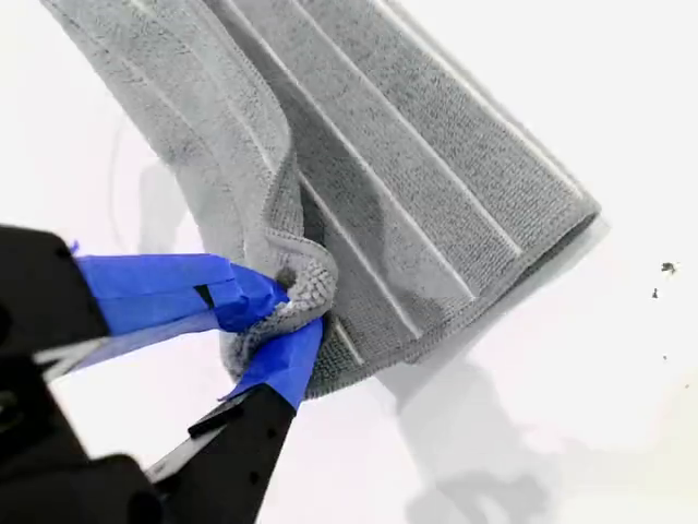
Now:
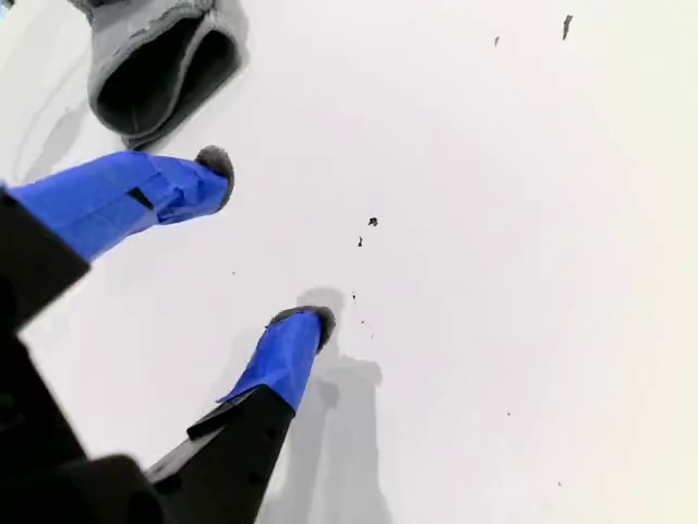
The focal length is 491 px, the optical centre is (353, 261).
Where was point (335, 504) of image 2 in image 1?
out of view
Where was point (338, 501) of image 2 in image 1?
out of view
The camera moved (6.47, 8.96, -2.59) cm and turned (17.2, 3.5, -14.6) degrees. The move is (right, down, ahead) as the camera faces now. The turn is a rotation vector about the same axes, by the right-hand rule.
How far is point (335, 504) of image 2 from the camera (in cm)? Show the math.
Match in image 1: out of view, so can't triangulate
Depth ≈ 14.3 cm
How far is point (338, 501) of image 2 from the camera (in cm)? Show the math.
Match in image 1: out of view, so can't triangulate
Depth ≈ 14.3 cm
